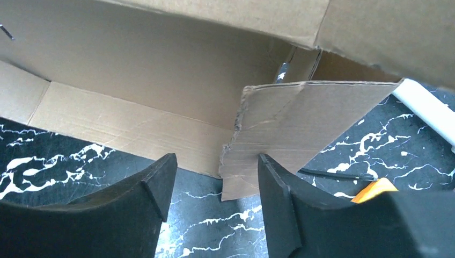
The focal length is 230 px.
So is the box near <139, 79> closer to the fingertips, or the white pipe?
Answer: box
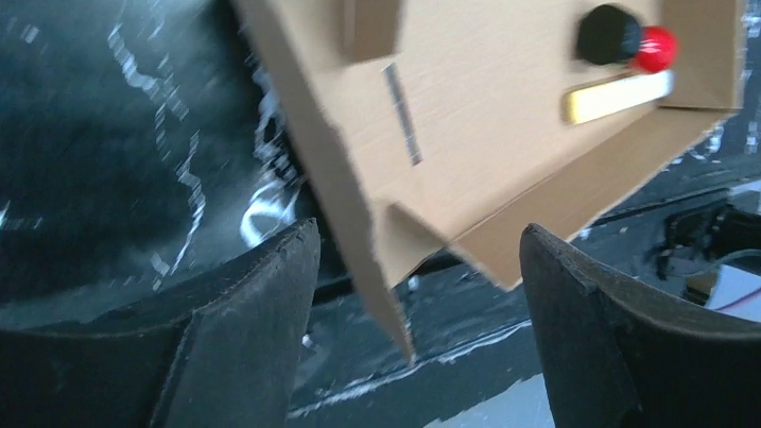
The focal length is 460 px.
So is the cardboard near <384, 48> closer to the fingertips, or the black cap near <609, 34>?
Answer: cardboard
